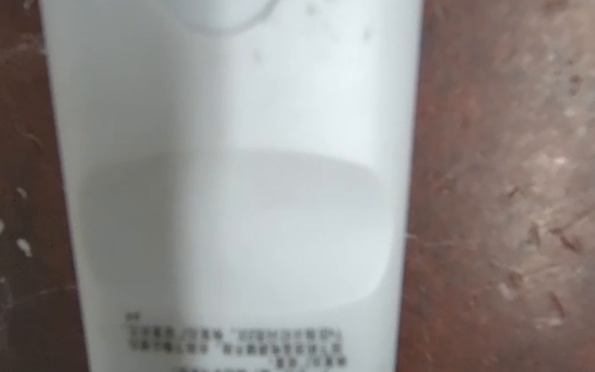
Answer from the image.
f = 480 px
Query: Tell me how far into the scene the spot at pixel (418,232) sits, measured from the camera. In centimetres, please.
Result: Roughly 8.4 centimetres.
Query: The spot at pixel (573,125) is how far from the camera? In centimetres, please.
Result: 7.8 centimetres from the camera.
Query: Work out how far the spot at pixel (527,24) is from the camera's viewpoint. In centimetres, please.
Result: It's roughly 7.5 centimetres from the lens.
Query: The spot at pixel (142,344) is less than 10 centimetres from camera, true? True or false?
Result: True.
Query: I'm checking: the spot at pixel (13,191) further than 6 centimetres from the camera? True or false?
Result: True.
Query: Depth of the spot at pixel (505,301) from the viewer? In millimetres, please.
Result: The spot at pixel (505,301) sits about 86 millimetres away.
